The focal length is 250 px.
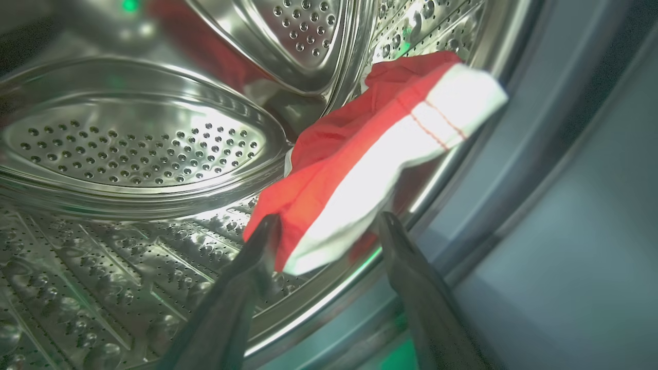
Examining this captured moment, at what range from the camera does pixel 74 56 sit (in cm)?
23.5

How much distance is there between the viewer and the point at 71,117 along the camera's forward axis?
26.5 centimetres

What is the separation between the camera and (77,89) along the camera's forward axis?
10.13 inches
